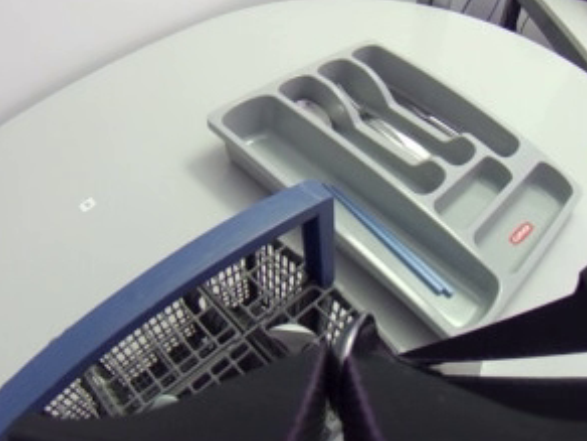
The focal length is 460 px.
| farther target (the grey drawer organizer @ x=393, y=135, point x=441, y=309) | The grey drawer organizer @ x=393, y=135 |
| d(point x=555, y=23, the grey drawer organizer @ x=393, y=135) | 73.2 cm |
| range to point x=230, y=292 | 29.0 cm |
